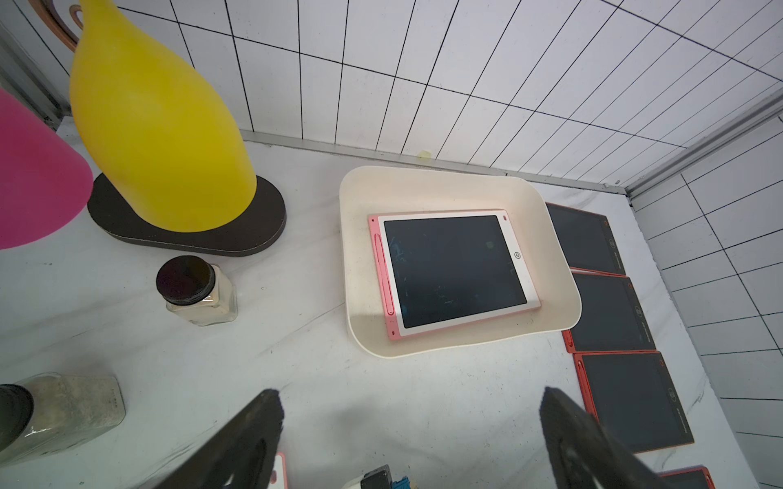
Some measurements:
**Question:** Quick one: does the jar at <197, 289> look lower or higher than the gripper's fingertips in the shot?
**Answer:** Higher

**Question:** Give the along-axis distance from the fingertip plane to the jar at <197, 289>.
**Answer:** 14.8 centimeters

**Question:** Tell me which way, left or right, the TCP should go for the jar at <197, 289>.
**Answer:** Left

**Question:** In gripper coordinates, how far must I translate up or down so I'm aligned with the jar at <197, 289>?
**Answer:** Down 6.2 centimeters

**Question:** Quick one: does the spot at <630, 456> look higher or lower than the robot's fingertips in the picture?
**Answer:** Lower

